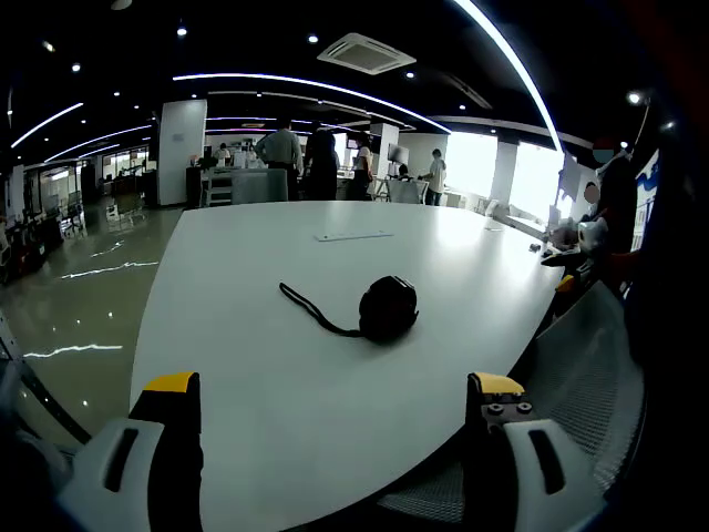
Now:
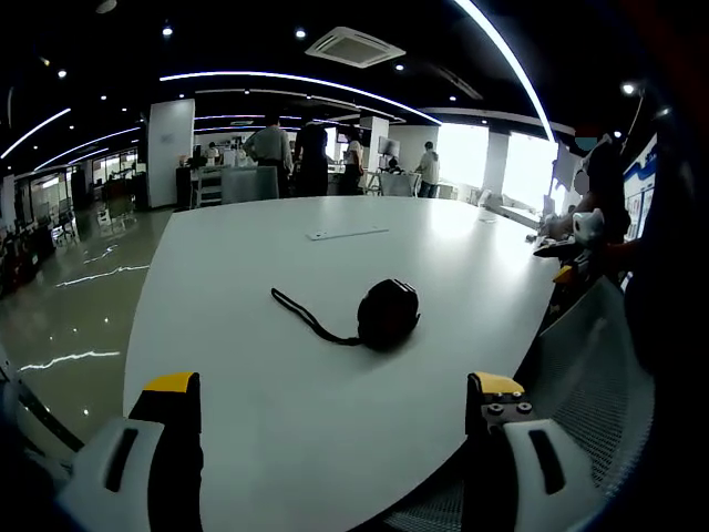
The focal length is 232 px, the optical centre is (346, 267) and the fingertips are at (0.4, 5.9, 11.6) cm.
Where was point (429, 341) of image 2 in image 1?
[428, 337]
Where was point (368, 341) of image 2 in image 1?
[368, 335]
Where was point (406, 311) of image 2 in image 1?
[405, 307]
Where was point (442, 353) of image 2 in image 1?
[441, 348]
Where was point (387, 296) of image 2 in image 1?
[387, 291]
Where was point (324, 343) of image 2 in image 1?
[327, 334]
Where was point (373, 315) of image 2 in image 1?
[374, 309]
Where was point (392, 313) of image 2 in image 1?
[392, 308]
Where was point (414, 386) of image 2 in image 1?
[412, 377]
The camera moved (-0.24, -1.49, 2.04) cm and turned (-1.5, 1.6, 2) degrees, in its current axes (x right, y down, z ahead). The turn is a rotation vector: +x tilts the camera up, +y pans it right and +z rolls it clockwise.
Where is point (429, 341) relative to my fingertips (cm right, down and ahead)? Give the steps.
Same point in image 1: (428, 337)
Lens distortion: too large to triangulate
Estimated depth: about 33.1 cm
Right of the camera: about 12.8 cm
Down from the camera: about 11.6 cm
From the fingertips = (right, down, depth) - fingertips = (12.8, 11.6, 33.1) - (0.4, 5.9, 11.6) = (12.4, 5.7, 21.5) cm
Would closing now pinch that exact spot? no
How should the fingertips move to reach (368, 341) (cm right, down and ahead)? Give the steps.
Same point in image 1: (368, 335)
Lens distortion: too large to triangulate
Estimated depth: about 31.4 cm
Right of the camera: about 3.0 cm
Down from the camera: about 10.5 cm
From the fingertips = (right, down, depth) - fingertips = (3.0, 10.5, 31.4) - (0.4, 5.9, 11.6) = (2.6, 4.6, 19.8) cm
Would closing now pinch that exact spot? no
